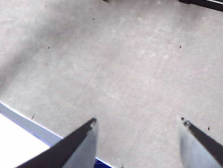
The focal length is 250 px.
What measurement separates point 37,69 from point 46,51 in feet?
0.15

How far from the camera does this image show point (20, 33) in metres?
0.64

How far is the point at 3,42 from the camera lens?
2.132 feet

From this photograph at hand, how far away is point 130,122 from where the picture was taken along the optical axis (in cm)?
46.3

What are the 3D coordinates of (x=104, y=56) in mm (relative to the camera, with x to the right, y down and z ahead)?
(-14, -57, 532)

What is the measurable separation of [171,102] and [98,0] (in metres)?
0.30

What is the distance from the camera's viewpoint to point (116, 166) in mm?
446

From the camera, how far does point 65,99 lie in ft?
1.74

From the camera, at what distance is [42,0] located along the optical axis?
657 millimetres

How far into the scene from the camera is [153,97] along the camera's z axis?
0.46 meters

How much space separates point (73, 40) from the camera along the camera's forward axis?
0.58 m

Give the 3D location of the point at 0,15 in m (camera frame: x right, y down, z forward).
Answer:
(-0.286, -0.179, 0.691)

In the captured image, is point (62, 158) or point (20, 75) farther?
point (20, 75)

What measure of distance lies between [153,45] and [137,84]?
8.7 cm

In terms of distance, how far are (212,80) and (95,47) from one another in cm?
25.2

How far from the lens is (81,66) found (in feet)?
1.78

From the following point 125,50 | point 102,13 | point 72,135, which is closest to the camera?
point 72,135

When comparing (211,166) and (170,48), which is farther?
(170,48)

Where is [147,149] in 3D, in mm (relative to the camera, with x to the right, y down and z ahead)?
(63, 113, 436)

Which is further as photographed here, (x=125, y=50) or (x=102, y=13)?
(x=102, y=13)

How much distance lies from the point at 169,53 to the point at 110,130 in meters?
0.18

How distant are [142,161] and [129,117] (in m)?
0.08

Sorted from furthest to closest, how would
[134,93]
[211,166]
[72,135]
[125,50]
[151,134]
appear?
1. [125,50]
2. [134,93]
3. [151,134]
4. [72,135]
5. [211,166]
